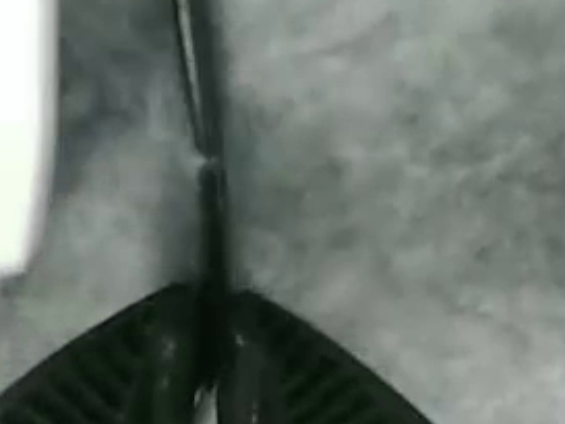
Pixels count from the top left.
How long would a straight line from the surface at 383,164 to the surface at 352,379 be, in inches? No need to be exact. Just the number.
1
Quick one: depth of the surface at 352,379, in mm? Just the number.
107
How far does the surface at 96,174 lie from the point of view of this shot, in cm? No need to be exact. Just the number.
11
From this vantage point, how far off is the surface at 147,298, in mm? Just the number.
116
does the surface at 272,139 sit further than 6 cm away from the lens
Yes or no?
Yes
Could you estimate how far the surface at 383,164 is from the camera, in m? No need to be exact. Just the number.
0.11
